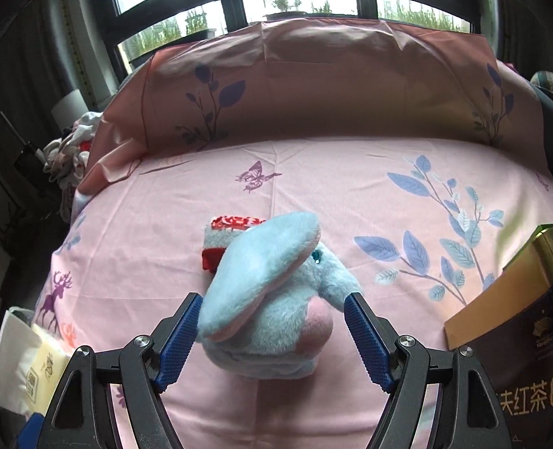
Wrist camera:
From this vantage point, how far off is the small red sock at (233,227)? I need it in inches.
about 7.3in

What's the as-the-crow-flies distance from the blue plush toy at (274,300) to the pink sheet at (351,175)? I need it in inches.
about 8.6in

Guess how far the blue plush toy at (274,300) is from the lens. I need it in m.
about 0.085m

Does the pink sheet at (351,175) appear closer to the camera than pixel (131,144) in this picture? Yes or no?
yes

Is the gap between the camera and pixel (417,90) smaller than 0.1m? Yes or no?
no

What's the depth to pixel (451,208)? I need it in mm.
about 204mm

